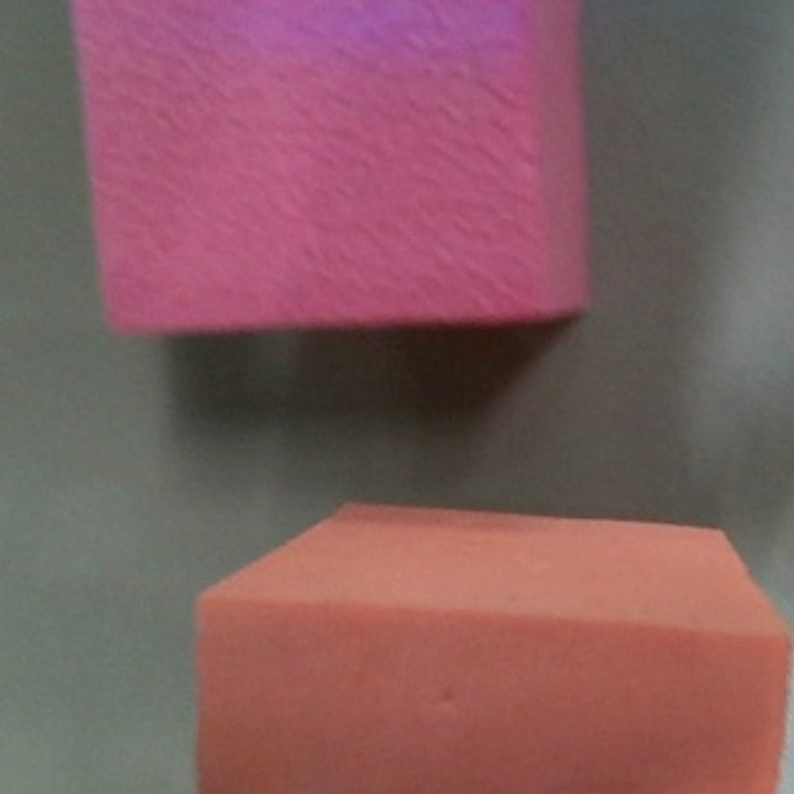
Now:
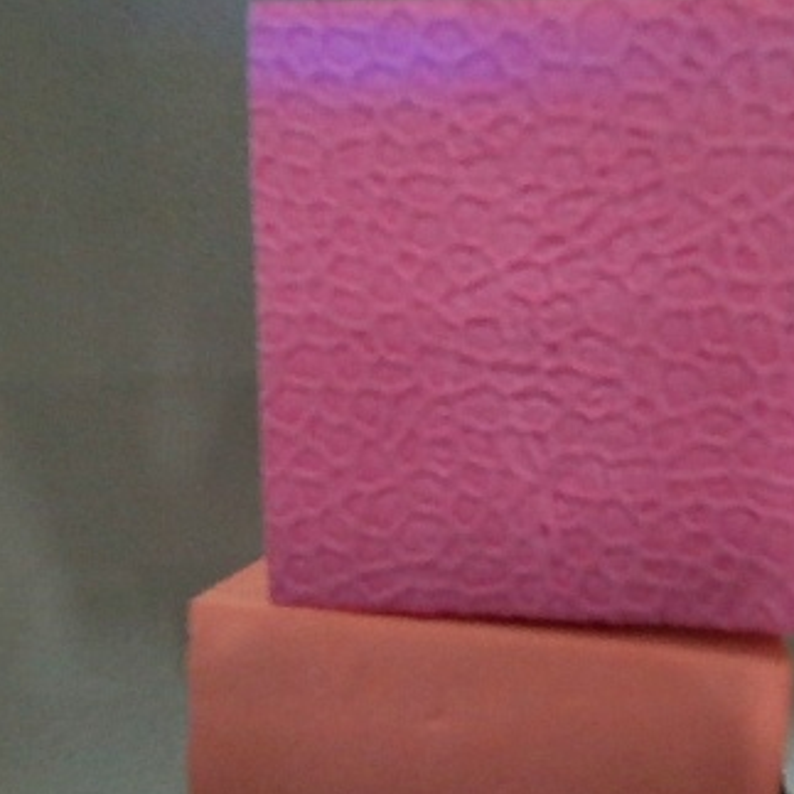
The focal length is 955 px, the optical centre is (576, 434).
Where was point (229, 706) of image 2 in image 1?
moved
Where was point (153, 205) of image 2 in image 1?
out of view
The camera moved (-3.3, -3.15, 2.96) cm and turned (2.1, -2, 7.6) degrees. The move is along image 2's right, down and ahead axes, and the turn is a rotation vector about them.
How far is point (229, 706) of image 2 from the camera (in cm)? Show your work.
In image 1: it moved, so can't triangulate
Estimated depth ≈ 9.8 cm
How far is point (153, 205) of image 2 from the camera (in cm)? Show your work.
In image 1: out of view, so can't triangulate
Estimated depth ≈ 15.5 cm
